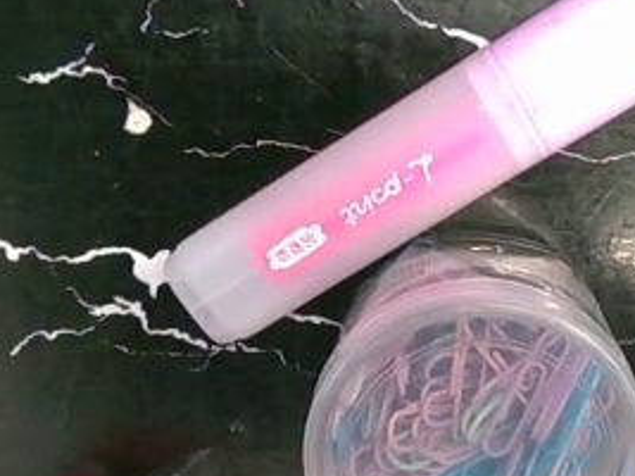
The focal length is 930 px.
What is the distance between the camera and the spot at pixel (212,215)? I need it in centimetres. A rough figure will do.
It's 20 centimetres away.
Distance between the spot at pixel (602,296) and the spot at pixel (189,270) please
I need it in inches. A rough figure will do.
Around 3 inches.
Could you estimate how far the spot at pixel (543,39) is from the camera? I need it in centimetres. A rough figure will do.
Somewhere near 17 centimetres.
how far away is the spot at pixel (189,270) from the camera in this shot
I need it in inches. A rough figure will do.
It's about 8 inches away.
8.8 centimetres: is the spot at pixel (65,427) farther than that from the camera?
yes
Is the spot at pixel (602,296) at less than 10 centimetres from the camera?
no
